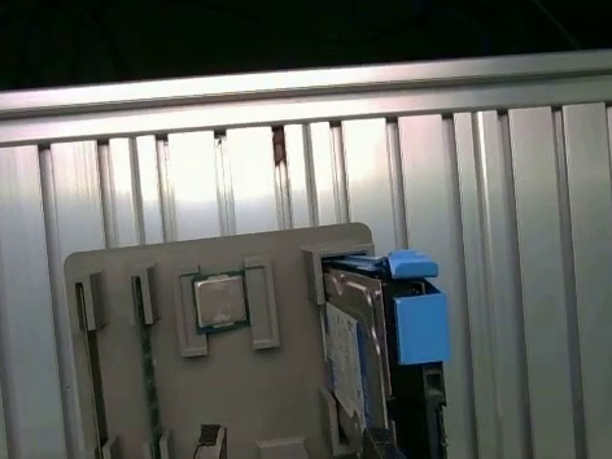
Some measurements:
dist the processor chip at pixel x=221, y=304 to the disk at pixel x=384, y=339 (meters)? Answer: Close to 0.155 m.
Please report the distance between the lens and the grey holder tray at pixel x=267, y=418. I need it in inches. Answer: Depth: 13.5 in.
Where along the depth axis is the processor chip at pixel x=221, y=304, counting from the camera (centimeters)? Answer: Looks like 33.1 cm.
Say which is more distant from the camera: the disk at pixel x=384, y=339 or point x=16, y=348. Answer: Point x=16, y=348.
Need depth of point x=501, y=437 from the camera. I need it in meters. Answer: 0.371 m from the camera.
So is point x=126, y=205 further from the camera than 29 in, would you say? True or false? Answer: False.
